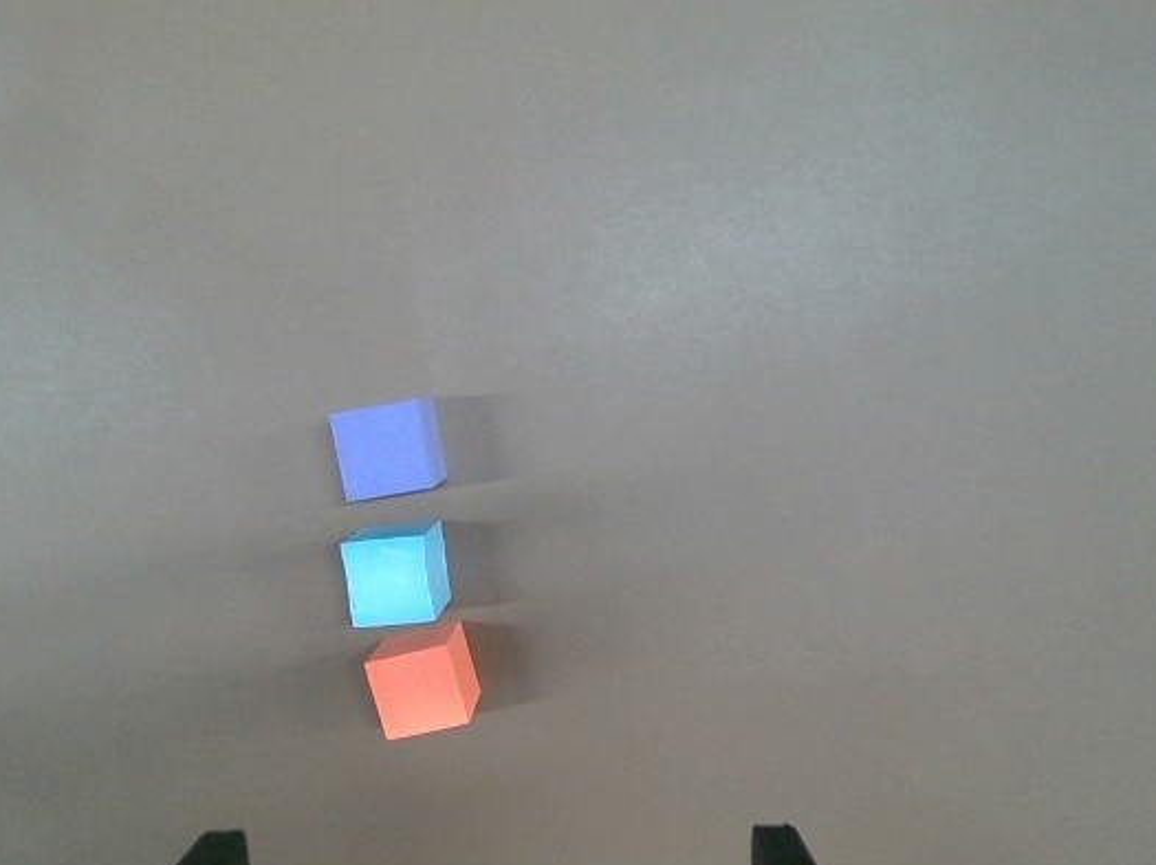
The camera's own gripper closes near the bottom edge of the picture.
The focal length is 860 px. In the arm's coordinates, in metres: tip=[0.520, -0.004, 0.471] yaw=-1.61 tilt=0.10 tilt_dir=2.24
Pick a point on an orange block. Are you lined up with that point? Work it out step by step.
Orange block: at (423, 681)
Where the gripper would land: (586, 497)
Gap right in the image ≈ -0.112 m
Gap up in the image ≈ -0.121 m
Image right, in the arm's axes = (cos(yaw), sin(yaw)) = (cos(-1.61), sin(-1.61)) = (-0.039, -0.999)
Image up, in the arm's axes = (-sin(yaw), cos(yaw)) = (0.999, -0.039)
Move = gap right × image right + gap up × image up = -0.112 × (-0.039, -0.999) + (-0.121) × (0.999, -0.039) = (-0.117, 0.117) m
Goal = tip + move = (0.520, -0.004) + (-0.117, 0.117) = (0.403, 0.113) m
Distance to move = √((-0.117)² + 0.117²) = 0.165 m
Lined up (within 0.02 m)? 0.165 ≥ 0.02, so no
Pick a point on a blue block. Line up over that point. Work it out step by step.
Blue block: at (399, 577)
Where the gripper would land: (586, 497)
Gap right in the image ≈ -0.123 m
Gap up in the image ≈ -0.045 m
Image right, in the arm's axes = (cos(yaw), sin(yaw)) = (cos(-1.61), sin(-1.61)) = (-0.039, -0.999)
Image up, in the arm's axes = (-sin(yaw), cos(yaw)) = (0.999, -0.039)
Move = gap right × image right + gap up × image up = -0.123 × (-0.039, -0.999) + (-0.045) × (0.999, -0.039) = (-0.040, 0.125) m
Goal = tip + move = (0.520, -0.004) + (-0.040, 0.125) = (0.480, 0.121) m
Distance to move = √((-0.040)² + 0.125²) = 0.131 m
Lined up before moving (within 0.02 m)? 0.131 ≥ 0.02, so no
